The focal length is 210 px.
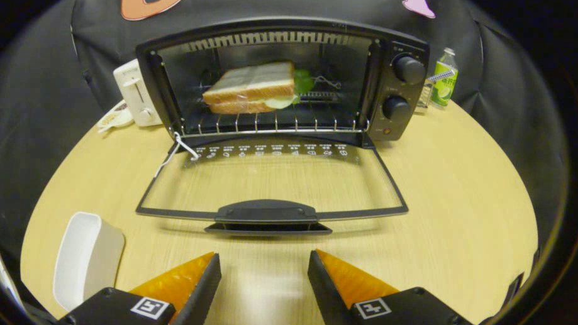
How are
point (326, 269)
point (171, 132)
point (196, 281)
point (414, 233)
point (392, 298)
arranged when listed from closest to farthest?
point (392, 298) < point (196, 281) < point (326, 269) < point (414, 233) < point (171, 132)

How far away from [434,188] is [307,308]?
23.0 centimetres

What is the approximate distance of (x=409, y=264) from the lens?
0.157m

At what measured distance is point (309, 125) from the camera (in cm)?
27.0

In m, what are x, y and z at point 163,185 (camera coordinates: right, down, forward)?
(-0.159, 0.030, 0.226)

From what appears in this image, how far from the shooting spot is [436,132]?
1.080 feet

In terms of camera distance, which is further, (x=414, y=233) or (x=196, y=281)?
(x=414, y=233)

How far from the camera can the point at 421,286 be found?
13.7 centimetres

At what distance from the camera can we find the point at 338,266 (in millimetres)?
115

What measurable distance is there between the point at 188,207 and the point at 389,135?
275 millimetres

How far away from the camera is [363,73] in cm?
21.6

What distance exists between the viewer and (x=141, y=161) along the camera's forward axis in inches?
10.31

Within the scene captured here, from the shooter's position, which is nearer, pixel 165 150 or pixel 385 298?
pixel 385 298

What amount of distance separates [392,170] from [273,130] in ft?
0.550

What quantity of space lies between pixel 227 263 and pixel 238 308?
50 mm

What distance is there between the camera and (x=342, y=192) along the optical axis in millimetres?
223

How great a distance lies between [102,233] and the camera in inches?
5.04

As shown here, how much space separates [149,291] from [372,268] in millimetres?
181

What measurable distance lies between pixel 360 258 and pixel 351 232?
0.032m

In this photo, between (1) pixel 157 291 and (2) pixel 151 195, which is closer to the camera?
(1) pixel 157 291

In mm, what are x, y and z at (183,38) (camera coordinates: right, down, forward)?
(-96, -144, 146)

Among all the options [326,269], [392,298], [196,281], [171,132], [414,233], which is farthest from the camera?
[171,132]

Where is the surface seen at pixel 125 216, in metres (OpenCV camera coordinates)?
(-0.203, 0.073, 0.189)
